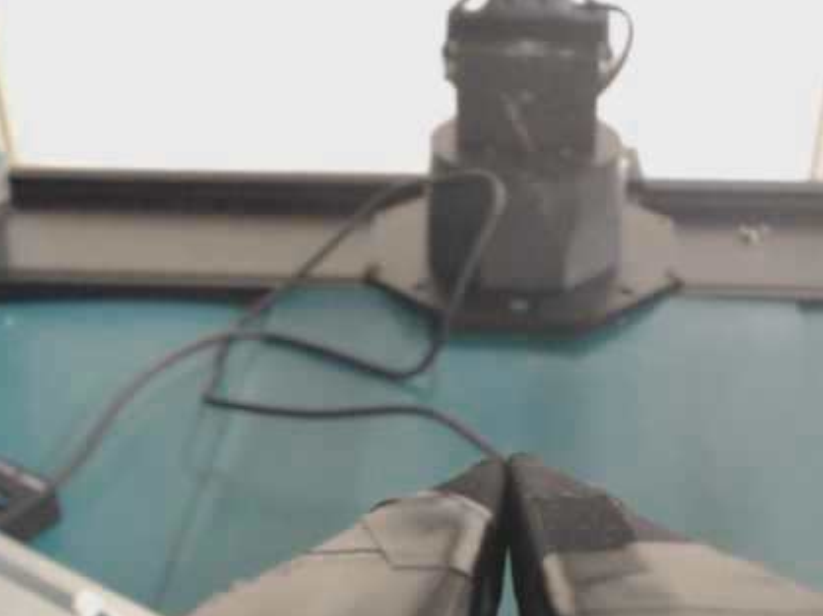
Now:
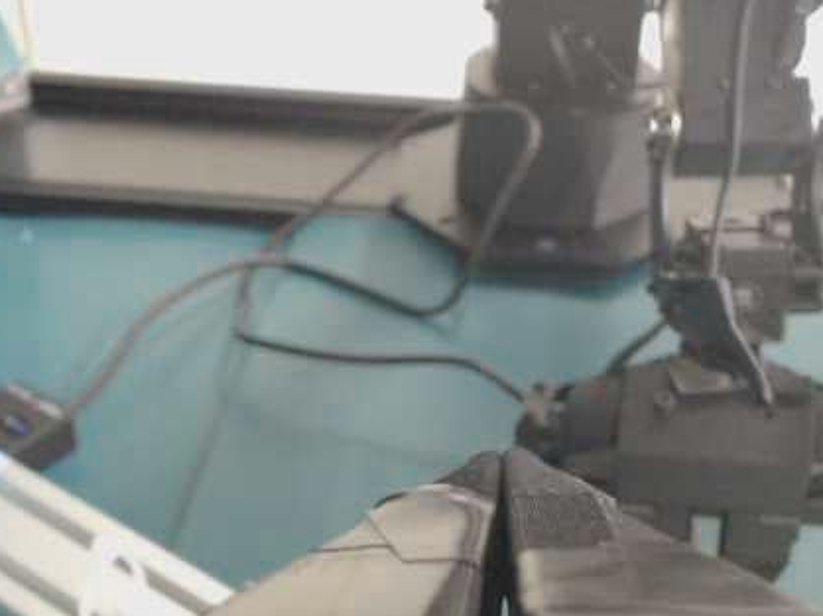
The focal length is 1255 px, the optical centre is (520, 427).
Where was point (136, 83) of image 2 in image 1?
[113, 174]
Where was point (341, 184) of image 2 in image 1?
[315, 258]
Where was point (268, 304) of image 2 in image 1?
[247, 374]
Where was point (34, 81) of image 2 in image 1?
[14, 177]
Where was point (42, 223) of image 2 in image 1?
[23, 309]
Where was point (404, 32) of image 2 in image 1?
[376, 121]
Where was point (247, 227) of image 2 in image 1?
[225, 303]
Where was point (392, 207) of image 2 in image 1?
[366, 277]
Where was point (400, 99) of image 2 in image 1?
[372, 177]
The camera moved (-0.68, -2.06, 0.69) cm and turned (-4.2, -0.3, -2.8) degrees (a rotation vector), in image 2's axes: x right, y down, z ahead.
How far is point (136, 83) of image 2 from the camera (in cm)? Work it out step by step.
Match in image 1: (113, 174)
Lens distortion: small
Corrected for the turn = (113, 174) rotated by (4.2, 0.3, 2.8) degrees = (128, 57)
Disparity in y = 57 - 83 = -26 px
Pixels from centre = 57 - 427 = -370 px
Depth = (focal length * move down - pixels from centre * move ahead) / disparity = (1255 * (-2.06) - (-370) * 0.69) / (-26) = (-2585.3 - (-255.3)) / (-26) = -2330 / (-26) = 89.6 cm
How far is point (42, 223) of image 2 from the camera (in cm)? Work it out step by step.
Match in image 1: (23, 309)
Lens distortion: small
Corrected for the turn = (23, 309) rotated by (4.2, 0.3, 2.8) degrees = (34, 191)
Disparity in y = 191 - 223 = -32 px
Pixels from centre = 191 - 427 = -236 px
Depth = (focal length * move down - pixels from centre * move ahead) / disparity = (1255 * (-2.06) - (-236) * 0.69) / (-32) = (-2585.3 - (-162.84)) / (-32) = -2422.46 / (-32) = 75.7 cm
